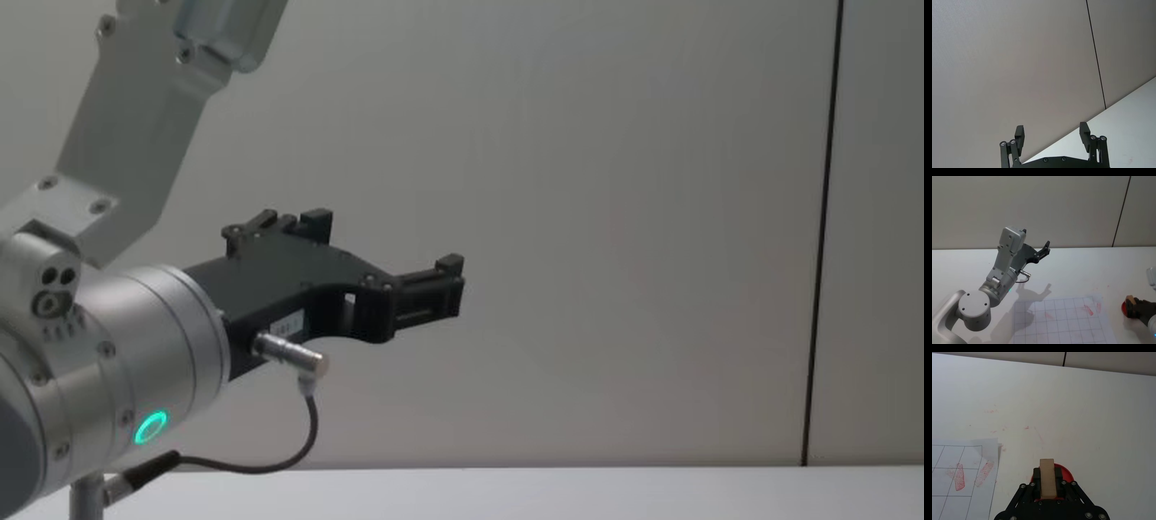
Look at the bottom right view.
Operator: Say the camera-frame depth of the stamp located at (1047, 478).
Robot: 0.156 metres
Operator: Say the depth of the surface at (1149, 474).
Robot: 0.234 metres
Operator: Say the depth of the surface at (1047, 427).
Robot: 0.271 metres
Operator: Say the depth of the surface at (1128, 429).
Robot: 0.286 metres
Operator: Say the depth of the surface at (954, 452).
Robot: 0.223 metres
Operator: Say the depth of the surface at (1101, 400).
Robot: 0.325 metres
